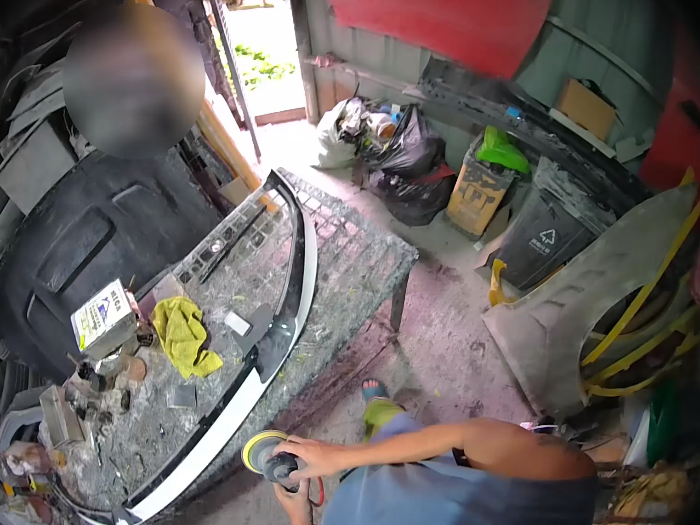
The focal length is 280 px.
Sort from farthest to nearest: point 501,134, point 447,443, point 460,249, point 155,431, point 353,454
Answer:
point 460,249, point 501,134, point 155,431, point 353,454, point 447,443

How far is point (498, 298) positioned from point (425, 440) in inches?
54.80

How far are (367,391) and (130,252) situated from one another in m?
1.586

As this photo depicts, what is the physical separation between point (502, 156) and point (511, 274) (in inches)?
31.24

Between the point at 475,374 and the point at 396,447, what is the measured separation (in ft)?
4.160

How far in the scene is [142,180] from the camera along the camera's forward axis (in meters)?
1.177

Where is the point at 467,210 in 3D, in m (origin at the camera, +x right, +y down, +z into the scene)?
(0.761, -0.332, 1.688)

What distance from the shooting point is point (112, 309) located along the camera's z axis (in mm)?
608

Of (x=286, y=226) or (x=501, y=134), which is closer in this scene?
(x=286, y=226)

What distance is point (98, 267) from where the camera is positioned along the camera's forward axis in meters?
1.185

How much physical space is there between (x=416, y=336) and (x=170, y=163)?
5.506 ft

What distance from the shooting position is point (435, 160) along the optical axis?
175.5cm

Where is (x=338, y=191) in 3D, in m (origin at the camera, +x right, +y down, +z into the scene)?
(-0.080, -0.530, 2.074)

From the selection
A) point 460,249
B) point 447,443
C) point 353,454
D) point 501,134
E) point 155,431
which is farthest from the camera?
point 460,249

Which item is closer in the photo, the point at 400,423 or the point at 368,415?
the point at 400,423

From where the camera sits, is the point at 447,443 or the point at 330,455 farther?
the point at 330,455

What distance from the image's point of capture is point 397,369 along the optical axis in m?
1.456

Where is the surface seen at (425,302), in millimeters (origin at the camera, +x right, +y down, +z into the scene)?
(452, 236, 1640)

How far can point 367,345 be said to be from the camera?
151.6cm

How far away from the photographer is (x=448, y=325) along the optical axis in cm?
160.6

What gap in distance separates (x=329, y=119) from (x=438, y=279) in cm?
137.2

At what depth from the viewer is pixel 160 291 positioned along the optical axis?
83.4 cm

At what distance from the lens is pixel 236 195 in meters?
1.736
